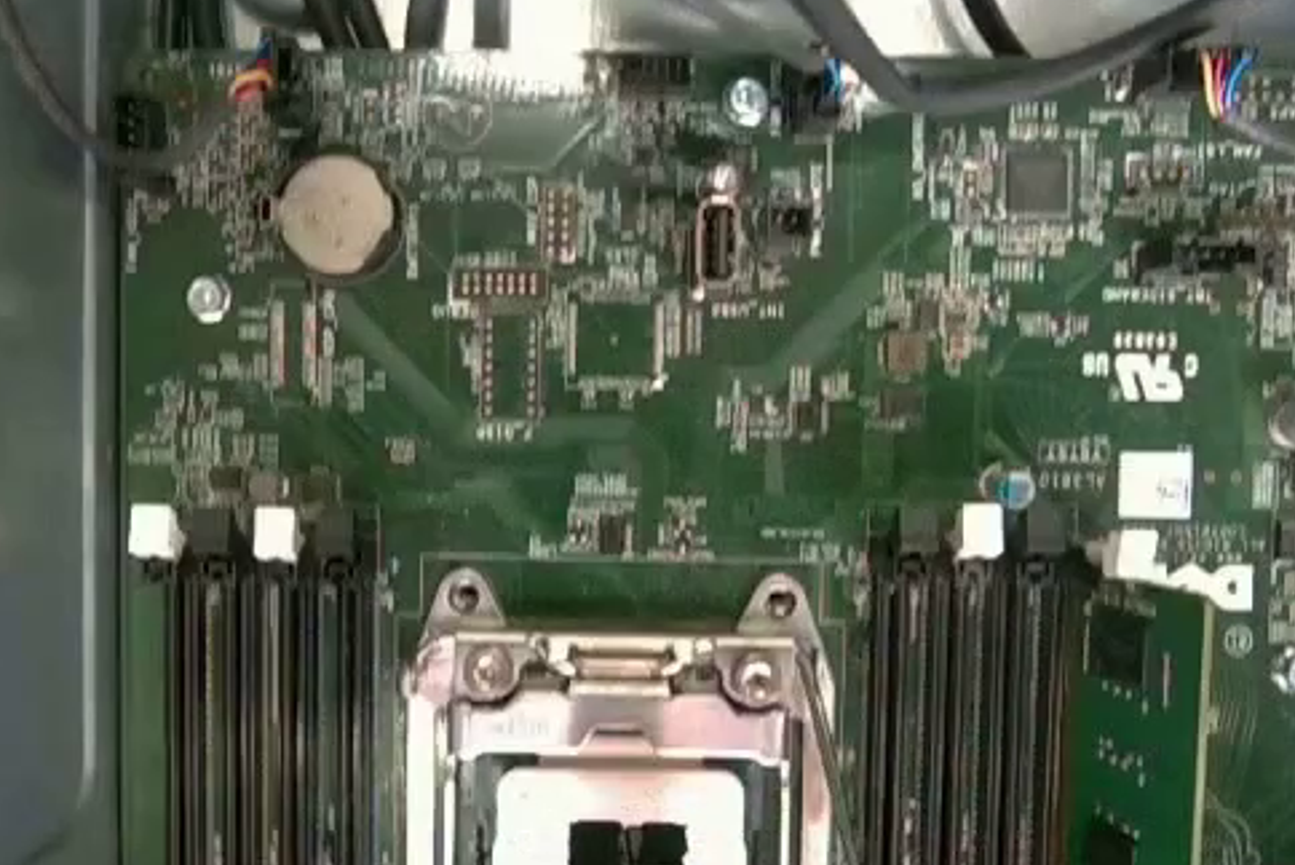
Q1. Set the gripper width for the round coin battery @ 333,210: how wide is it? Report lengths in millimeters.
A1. I'd estimate 20 mm.

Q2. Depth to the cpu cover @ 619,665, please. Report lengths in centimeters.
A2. Looks like 18.4 cm.

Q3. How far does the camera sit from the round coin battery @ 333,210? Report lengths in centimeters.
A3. Depth: 18.2 cm.

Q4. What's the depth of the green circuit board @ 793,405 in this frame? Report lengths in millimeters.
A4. Around 187 mm.

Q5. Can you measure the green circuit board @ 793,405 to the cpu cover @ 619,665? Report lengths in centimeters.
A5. Somewhere around 5.5 cm.

